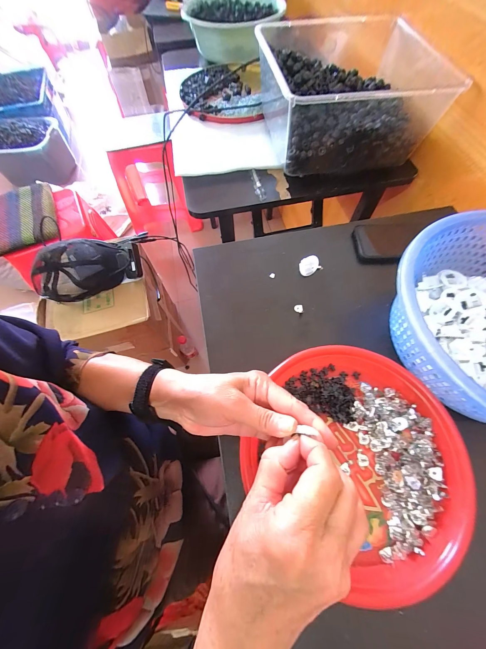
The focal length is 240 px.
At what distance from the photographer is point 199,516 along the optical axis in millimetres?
375

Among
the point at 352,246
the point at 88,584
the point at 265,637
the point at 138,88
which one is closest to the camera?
the point at 265,637

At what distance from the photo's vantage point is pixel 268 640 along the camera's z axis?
13.2 cm

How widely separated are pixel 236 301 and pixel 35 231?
31.76 inches

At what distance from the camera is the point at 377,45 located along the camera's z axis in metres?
0.54

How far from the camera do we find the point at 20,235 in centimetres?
79.0

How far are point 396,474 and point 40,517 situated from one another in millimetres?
398

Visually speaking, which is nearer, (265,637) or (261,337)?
(265,637)

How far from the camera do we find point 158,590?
0.31 meters

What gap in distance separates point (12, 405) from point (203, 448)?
329 mm

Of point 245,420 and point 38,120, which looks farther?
point 38,120

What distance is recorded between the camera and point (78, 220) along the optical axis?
0.86 m

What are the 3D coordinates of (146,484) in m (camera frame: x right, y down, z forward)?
(-0.118, 0.195, 0.295)

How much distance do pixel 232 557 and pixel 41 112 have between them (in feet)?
7.16

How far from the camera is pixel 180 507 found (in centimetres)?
33.8

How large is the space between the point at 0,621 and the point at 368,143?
794mm

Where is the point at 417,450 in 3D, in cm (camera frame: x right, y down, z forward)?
(20.4, 14.7, 28.3)

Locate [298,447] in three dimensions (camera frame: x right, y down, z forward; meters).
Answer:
(0.042, 0.094, 0.185)

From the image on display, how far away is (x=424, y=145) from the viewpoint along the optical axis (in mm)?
495

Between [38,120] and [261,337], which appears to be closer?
[261,337]

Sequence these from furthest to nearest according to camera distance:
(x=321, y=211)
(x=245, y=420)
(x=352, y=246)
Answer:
(x=321, y=211), (x=352, y=246), (x=245, y=420)

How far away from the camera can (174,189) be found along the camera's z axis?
1037mm

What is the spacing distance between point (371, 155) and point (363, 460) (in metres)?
0.54
